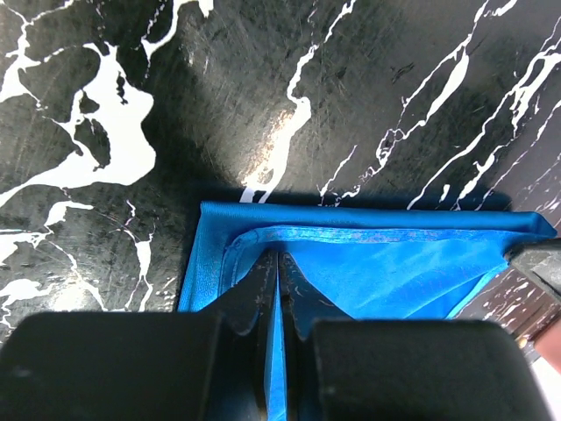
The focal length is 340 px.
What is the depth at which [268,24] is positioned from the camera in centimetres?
9.7

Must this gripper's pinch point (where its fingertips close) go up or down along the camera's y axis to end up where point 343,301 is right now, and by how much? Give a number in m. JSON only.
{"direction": "down", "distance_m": 0.032}

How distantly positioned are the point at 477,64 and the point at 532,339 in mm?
582

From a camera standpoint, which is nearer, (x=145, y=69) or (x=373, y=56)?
(x=145, y=69)

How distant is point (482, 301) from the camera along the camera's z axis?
1.051ft

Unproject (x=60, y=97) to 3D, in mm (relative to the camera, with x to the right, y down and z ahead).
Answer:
(-56, -29, 85)

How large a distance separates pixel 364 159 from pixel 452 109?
0.047m

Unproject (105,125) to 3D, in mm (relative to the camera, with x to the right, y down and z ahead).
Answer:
(-49, -24, 94)

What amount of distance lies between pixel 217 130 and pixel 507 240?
0.195m

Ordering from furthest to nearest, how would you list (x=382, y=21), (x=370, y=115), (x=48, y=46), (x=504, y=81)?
(x=504, y=81) > (x=370, y=115) > (x=382, y=21) > (x=48, y=46)

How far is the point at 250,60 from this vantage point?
10.0cm

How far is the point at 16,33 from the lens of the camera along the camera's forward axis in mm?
75

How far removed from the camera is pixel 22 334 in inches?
1.33

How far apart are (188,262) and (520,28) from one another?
166mm

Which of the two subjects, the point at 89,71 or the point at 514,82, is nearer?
the point at 89,71

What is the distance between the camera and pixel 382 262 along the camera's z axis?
0.189 m

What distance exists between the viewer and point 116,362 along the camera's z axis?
0.104 feet

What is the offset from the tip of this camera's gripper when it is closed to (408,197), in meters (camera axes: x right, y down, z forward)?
(0.066, -0.027, 0.025)

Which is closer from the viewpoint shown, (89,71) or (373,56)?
(89,71)

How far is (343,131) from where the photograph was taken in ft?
0.428

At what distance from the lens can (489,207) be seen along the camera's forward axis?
0.218 meters

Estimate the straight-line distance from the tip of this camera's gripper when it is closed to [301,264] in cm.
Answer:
1.7

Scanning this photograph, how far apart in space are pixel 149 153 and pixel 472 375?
9.8 centimetres

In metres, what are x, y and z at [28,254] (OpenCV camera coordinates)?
(-0.079, 0.013, 0.105)

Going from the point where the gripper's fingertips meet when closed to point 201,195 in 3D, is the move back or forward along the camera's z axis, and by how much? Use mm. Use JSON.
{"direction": "back", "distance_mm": 29}

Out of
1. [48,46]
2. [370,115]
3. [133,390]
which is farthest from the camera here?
[370,115]

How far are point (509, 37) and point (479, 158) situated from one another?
0.201ft
